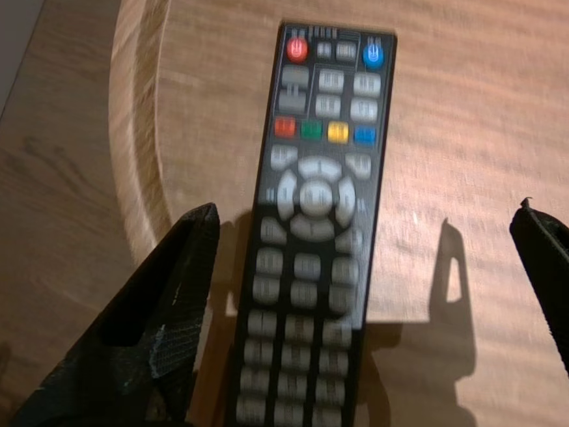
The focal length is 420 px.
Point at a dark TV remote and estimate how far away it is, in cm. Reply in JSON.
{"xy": [295, 361], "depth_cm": 15.8}
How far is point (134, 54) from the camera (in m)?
0.189
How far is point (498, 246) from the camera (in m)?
0.179
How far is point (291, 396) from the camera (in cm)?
15.7
